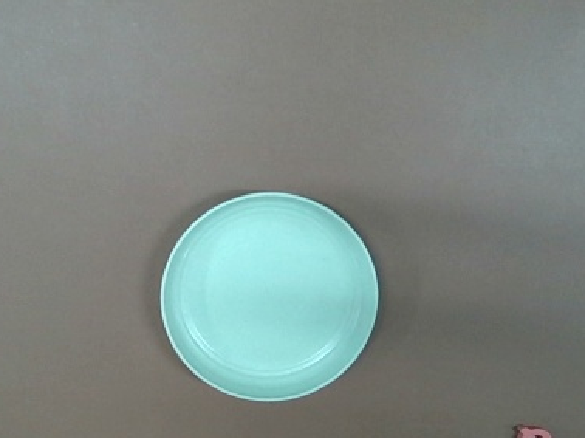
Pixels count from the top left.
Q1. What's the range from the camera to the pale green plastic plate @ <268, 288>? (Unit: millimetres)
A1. 571 millimetres

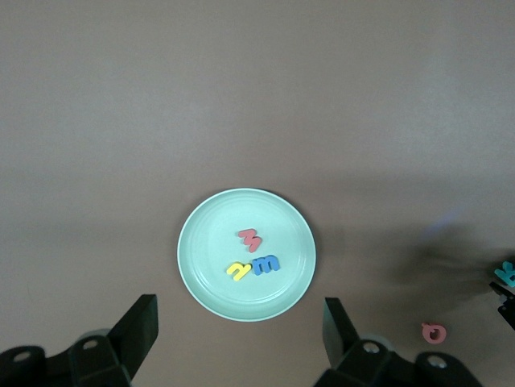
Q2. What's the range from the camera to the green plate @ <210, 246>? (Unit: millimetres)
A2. 470 millimetres

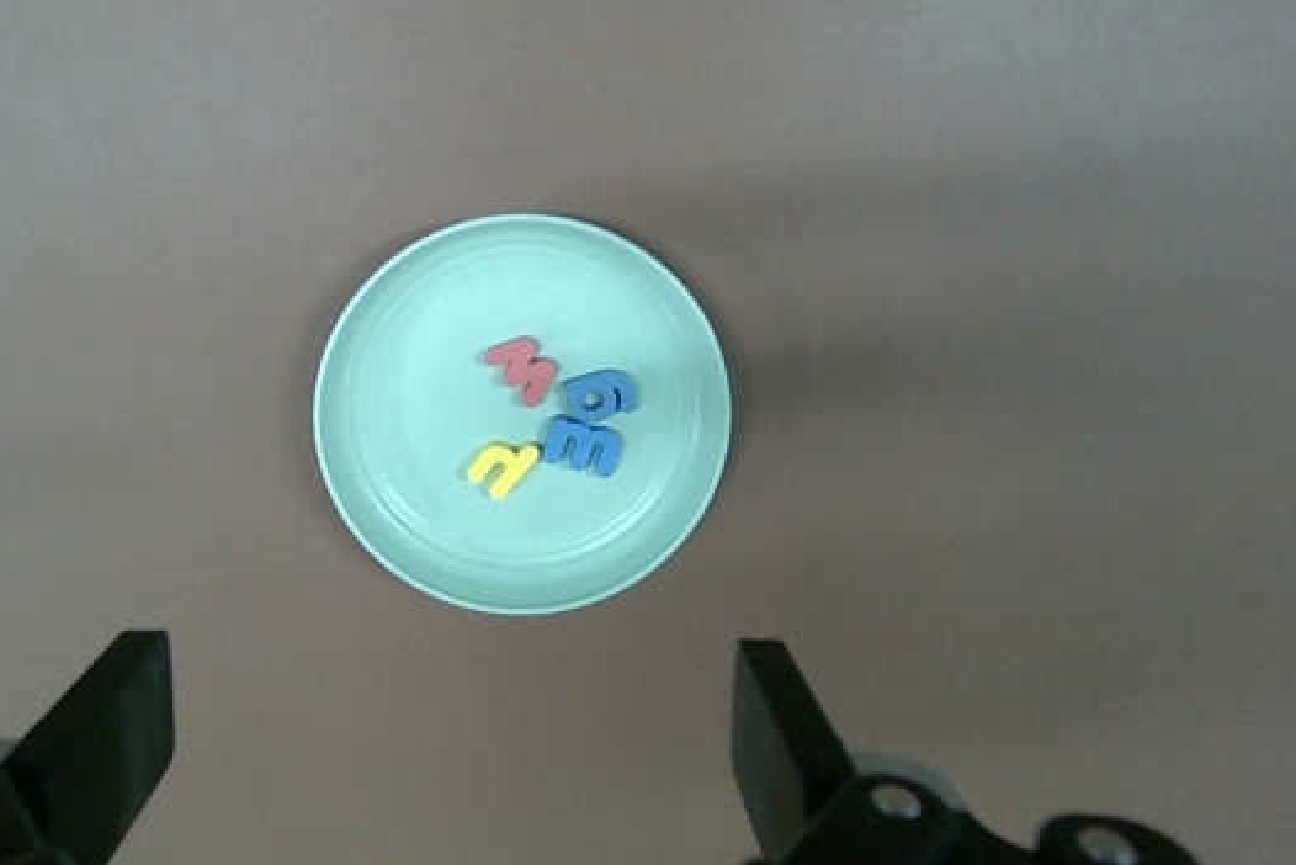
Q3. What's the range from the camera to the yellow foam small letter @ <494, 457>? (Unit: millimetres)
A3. 479 millimetres

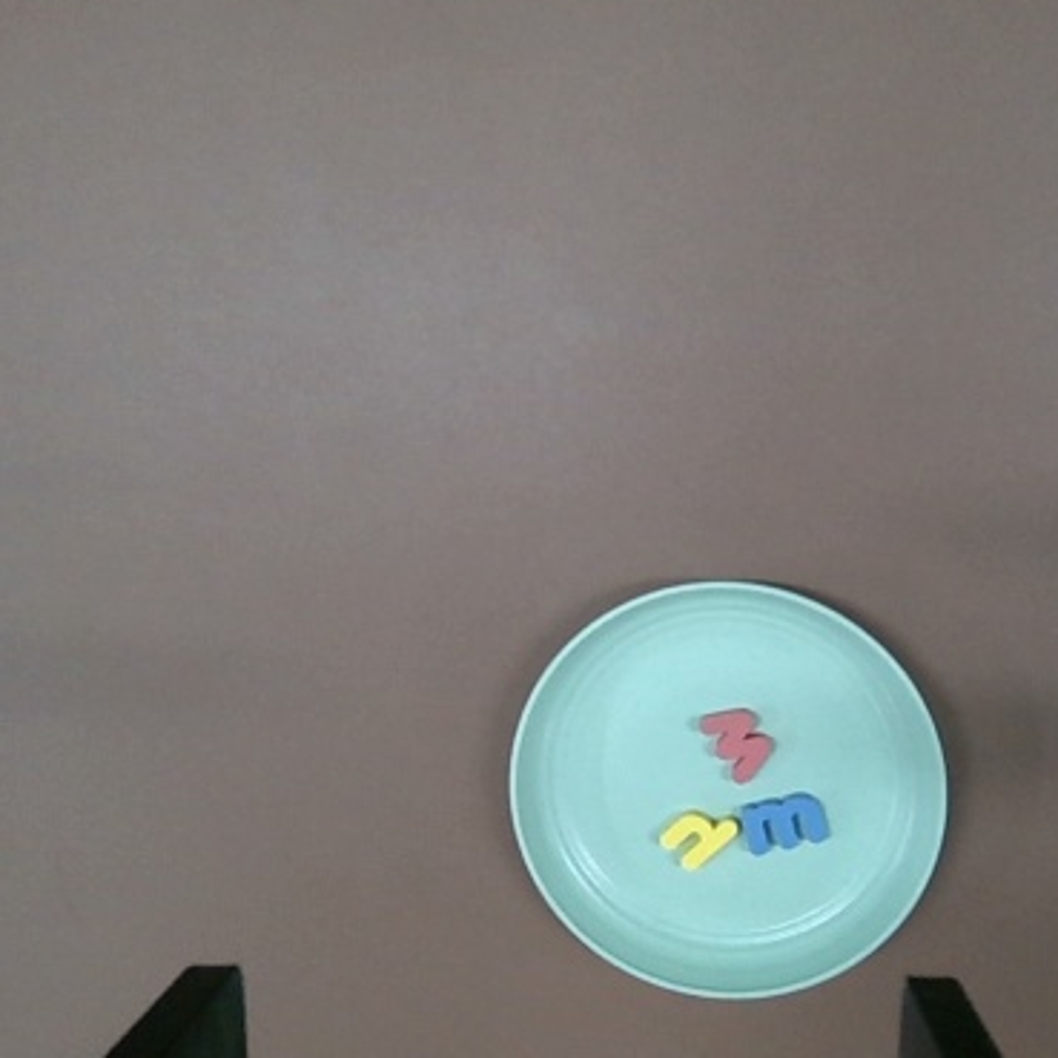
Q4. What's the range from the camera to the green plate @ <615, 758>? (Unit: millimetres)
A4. 534 millimetres

